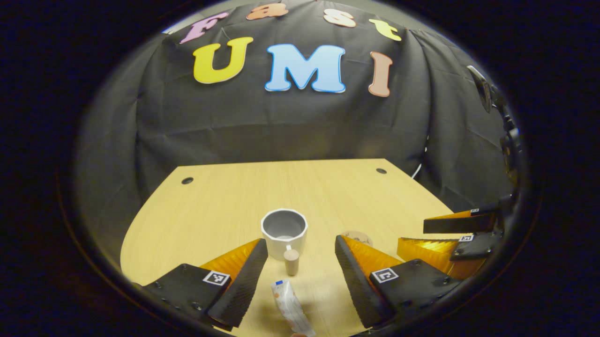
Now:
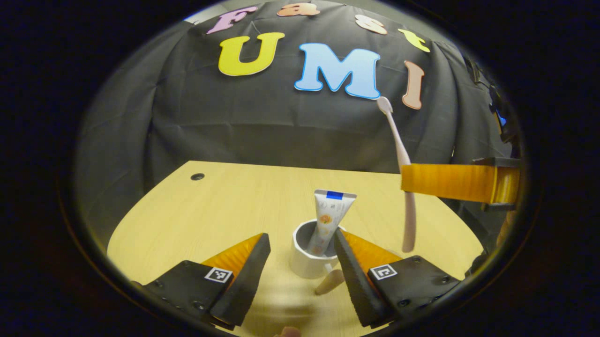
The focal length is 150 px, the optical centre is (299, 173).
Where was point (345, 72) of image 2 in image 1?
[311, 70]
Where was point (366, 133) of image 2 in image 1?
[337, 124]
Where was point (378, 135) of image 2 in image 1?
[348, 125]
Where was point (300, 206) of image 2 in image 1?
[277, 196]
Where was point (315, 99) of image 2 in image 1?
[285, 98]
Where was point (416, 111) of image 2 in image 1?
[384, 99]
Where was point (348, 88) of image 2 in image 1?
[314, 84]
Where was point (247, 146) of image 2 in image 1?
[229, 147]
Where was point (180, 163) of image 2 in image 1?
[170, 170]
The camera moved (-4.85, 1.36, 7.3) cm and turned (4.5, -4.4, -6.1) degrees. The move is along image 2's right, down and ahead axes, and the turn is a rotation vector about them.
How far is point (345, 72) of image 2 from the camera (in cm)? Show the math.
Same point in image 1: (311, 70)
Lens distortion: too large to triangulate
Depth by eye ≈ 50.8 cm
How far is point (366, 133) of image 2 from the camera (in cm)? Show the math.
Same point in image 1: (337, 124)
Lens distortion: too large to triangulate
Depth by eye ≈ 64.1 cm
